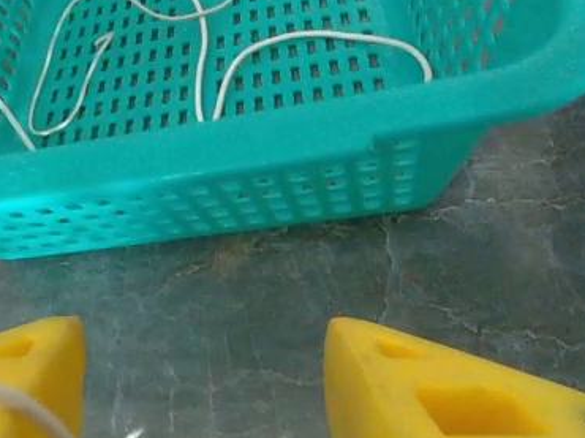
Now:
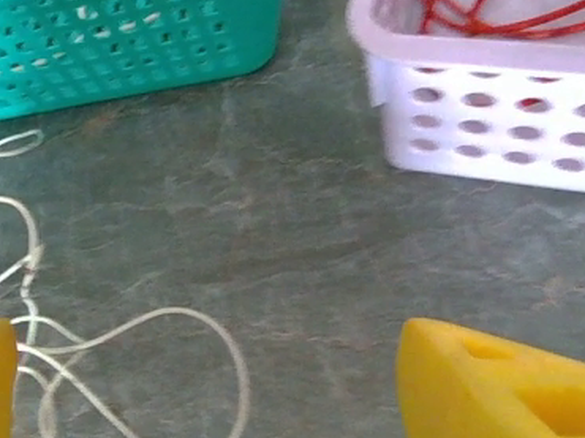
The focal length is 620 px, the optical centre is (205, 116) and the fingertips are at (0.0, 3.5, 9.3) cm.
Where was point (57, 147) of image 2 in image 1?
[182, 287]
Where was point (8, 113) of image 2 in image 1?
[122, 242]
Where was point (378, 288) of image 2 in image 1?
out of view
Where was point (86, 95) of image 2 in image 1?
[218, 229]
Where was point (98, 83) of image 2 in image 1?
[238, 219]
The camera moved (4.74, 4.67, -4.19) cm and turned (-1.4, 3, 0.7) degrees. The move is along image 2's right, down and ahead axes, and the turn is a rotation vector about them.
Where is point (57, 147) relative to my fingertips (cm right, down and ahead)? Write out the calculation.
Match in image 1: (182, 287)
Lens distortion: small
With the camera's turn undone = (182, 287) rotated by (1.4, -3, -0.7) degrees = (152, 272)
Shift in y = 272 - 147 = 125 px
Pixels from centre = 272 - 116 = 156 px
Depth = (focal length × move down - pixels from centre × move ahead) / shift = (620 × 4.67 - 156 × (-4.19)) / 125 = (2895.4 - (-653.64)) / 125 = 3549.04 / 125 = 28.4 cm
Right of the camera = (x - centre x) × depth / focal length = (57 - 205) × 28.4 / 620 = -6.8 cm
Down from the camera = (y - centre y) × depth / focal length = (147 - 116) × 28.4 / 620 = 1.4 cm
From the fingertips = (right, down, depth) - fingertips = (-6.8, 1.4, 28.4) - (0.0, 3.5, 9.3) = (-6.8, -2.1, 19.1) cm
Between the fingers? no
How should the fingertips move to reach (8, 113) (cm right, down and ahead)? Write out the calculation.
Match in image 1: (122, 242)
Lens distortion: small
With the camera's turn undone = (122, 242) rotated by (1.4, -3, -0.7) degrees = (91, 228)
Shift in y = 228 - 113 = 115 px
Pixels from centre = 228 - 116 = 112 px
Depth = (focal length × move down - pixels from centre × move ahead) / shift = (620 × 4.67 - 112 × (-4.19)) / 115 = (2895.4 - (-469.28)) / 115 = 3364.68 / 115 = 29.3 cm
Right of the camera = (x - centre x) × depth / focal length = (8 - 205) × 29.3 / 620 = -9.3 cm
Down from the camera = (y - centre y) × depth / focal length = (113 - 116) × 29.3 / 620 = -0.1 cm
From the fingertips = (right, down, depth) - fingertips = (-9.3, -0.1, 29.3) - (0.0, 3.5, 9.3) = (-9.3, -3.6, 20.0) cm
Between the fingers? no
